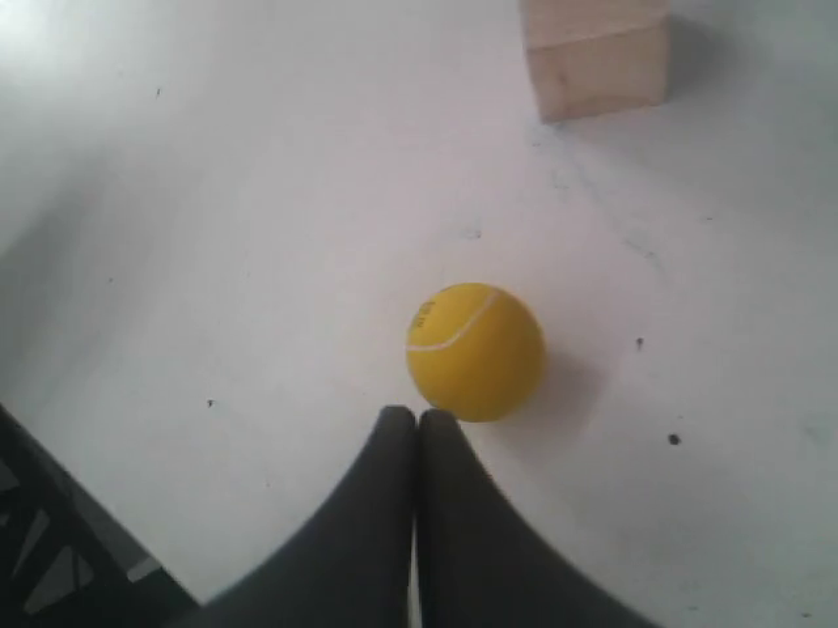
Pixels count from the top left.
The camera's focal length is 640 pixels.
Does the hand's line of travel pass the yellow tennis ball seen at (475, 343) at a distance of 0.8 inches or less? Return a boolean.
false
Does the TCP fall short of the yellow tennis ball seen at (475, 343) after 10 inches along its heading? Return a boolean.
false
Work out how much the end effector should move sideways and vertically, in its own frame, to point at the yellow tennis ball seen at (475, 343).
0.9 inches right; 1.3 inches down
